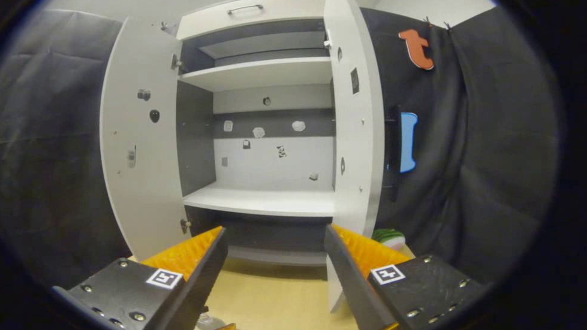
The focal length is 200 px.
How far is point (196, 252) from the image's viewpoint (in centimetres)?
10.2

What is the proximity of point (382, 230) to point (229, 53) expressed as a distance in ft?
3.523

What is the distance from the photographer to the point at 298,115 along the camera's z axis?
0.735 metres

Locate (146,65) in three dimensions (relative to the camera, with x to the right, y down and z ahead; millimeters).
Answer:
(-363, -277, 311)

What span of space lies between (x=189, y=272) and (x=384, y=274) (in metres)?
0.101

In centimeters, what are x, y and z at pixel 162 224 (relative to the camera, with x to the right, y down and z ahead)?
(-36.5, 20.3, 43.1)

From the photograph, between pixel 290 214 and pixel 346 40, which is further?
pixel 290 214

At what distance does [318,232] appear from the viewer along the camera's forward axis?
799 millimetres

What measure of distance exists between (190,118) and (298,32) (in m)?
0.510

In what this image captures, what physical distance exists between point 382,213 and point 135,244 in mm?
1044

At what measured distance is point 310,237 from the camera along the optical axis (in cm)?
75.8

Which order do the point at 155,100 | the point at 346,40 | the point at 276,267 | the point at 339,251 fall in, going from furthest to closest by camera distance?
the point at 276,267, the point at 155,100, the point at 346,40, the point at 339,251

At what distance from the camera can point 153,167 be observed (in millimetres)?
403

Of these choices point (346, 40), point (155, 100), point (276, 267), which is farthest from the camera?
point (276, 267)

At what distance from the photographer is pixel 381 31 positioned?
676 mm

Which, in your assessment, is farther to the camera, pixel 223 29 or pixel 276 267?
pixel 276 267

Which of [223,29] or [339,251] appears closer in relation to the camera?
[339,251]

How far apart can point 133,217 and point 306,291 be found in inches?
24.29

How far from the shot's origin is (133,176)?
1.090 ft

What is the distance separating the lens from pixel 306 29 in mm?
485

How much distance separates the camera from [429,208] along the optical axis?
0.891m

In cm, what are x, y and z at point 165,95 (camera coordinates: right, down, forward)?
(-35.4, -21.6, 41.4)

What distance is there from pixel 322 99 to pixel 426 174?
0.707m
